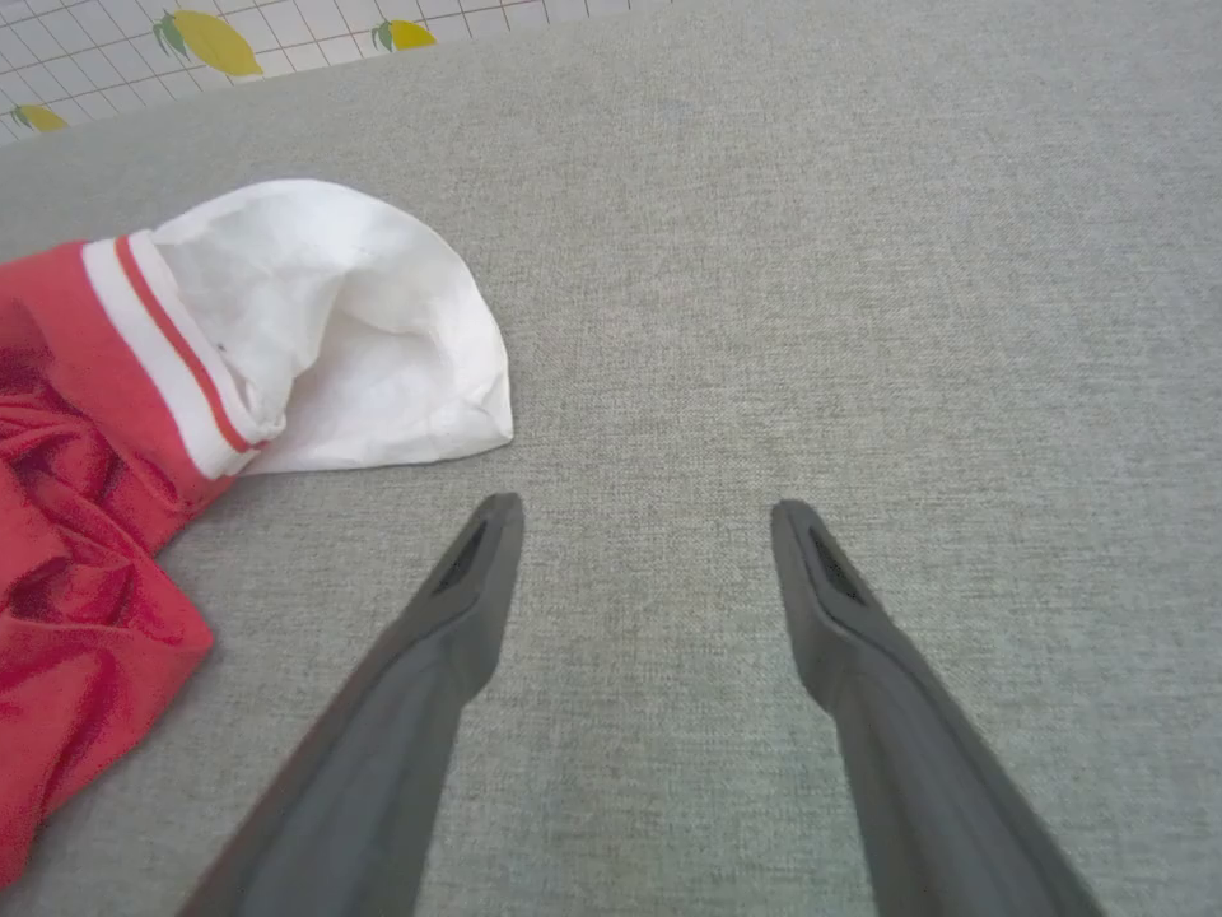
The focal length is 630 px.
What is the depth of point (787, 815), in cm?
11.3
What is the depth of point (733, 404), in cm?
15.3
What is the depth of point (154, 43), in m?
0.76
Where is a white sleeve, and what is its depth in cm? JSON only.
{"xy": [343, 333], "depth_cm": 16.8}
